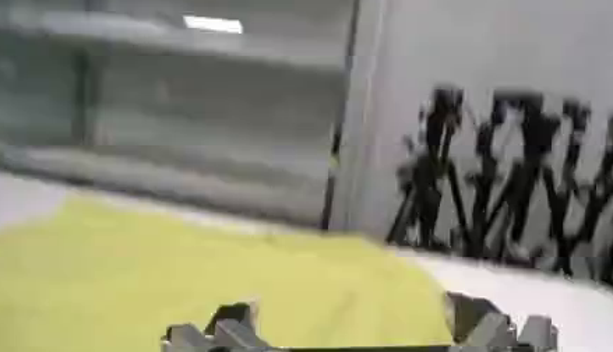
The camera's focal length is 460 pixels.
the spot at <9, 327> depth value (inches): 12.4
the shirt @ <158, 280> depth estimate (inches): 15.7
